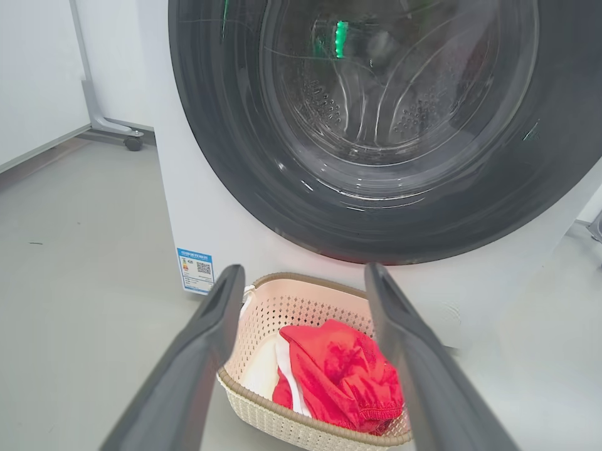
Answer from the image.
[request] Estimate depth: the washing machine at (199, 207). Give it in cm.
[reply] 43.8 cm
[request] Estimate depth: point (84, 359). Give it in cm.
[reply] 43.8 cm
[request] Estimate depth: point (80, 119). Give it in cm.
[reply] 88.0 cm
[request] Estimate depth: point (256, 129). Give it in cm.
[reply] 34.3 cm
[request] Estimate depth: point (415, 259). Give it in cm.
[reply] 38.5 cm
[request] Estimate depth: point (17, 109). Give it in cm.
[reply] 68.5 cm
